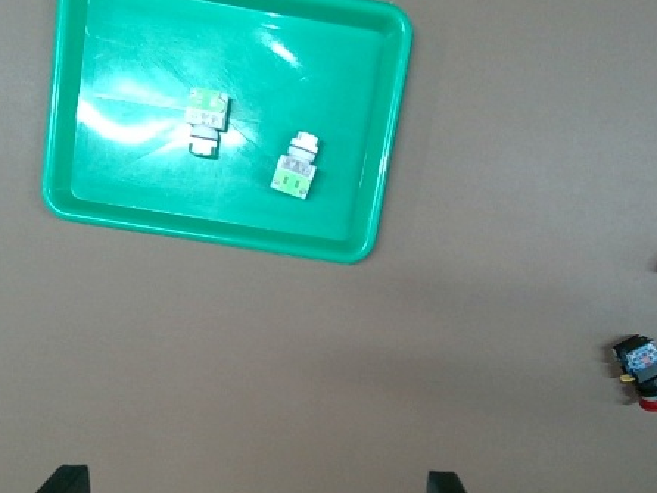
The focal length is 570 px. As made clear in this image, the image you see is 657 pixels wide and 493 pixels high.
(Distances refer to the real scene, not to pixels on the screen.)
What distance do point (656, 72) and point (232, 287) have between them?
1.607ft

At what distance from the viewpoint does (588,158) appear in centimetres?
61.9

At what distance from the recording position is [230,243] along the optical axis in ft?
1.887

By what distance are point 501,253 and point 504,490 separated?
279 mm

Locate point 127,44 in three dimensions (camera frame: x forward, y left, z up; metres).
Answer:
(0.567, 0.199, 0.199)

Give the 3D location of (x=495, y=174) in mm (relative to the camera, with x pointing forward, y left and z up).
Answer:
(613, -173, 74)

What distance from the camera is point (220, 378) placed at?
0.612m

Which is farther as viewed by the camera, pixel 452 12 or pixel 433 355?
pixel 433 355

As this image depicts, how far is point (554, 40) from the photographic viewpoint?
1.976ft

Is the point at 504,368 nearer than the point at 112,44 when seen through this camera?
No

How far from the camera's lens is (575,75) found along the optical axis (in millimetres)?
608

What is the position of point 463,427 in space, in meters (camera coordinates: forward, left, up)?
(0.642, -0.152, -0.206)

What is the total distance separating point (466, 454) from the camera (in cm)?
64.6

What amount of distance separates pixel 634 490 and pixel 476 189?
0.407 meters

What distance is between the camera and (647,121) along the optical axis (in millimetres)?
620

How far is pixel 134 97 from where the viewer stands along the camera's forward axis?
0.574 meters

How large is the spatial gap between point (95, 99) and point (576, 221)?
1.693 feet

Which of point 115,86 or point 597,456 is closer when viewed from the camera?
point 115,86

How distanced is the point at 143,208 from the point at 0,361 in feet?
0.759

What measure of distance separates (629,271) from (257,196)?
0.411 metres

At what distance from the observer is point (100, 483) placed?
0.613m

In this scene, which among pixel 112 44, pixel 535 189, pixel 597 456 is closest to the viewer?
pixel 112 44

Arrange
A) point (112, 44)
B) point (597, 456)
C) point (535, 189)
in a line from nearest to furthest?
1. point (112, 44)
2. point (535, 189)
3. point (597, 456)
